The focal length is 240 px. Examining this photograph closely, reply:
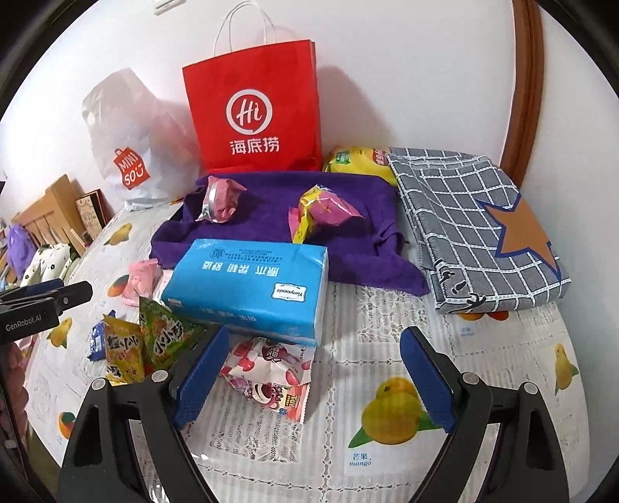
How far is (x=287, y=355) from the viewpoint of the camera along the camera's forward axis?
0.636 ft

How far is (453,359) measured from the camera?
0.635 feet

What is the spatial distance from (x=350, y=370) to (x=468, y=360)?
124 millimetres

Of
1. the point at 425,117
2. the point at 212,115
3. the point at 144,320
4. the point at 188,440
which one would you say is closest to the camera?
the point at 188,440

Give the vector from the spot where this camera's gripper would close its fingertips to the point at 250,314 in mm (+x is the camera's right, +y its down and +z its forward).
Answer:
(-52, 5, 57)

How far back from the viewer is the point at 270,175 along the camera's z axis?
40.7cm

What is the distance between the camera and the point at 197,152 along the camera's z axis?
16.73 inches

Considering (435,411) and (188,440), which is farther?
(188,440)

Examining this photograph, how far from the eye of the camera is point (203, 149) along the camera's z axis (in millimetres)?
386

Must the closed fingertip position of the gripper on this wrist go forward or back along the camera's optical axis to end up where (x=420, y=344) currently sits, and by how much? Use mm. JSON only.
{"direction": "back", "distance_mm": 39}

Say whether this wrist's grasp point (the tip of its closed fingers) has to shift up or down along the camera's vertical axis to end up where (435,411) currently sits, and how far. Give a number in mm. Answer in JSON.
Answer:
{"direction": "down", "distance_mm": 17}

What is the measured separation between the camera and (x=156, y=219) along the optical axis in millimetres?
398

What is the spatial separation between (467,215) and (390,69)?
1.047ft

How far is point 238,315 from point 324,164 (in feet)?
1.114

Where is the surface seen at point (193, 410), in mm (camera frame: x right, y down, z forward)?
(-43, 53, 66)

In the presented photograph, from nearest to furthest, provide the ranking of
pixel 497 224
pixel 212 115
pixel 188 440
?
pixel 188 440 → pixel 497 224 → pixel 212 115

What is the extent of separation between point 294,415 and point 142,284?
256 mm

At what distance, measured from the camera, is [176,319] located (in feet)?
0.674

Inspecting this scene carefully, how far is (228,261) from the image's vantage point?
0.218m

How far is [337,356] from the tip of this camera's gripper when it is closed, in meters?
0.098

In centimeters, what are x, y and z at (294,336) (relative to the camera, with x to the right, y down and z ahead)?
(-1.7, 6.3, 20.0)

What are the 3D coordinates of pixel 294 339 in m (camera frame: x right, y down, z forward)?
(-0.018, 0.069, 0.207)

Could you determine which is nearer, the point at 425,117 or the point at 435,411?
the point at 435,411

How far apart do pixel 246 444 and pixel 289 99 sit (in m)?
0.438

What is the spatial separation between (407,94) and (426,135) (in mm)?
102

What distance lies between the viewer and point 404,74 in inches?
13.32

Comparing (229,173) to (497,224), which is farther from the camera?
(229,173)
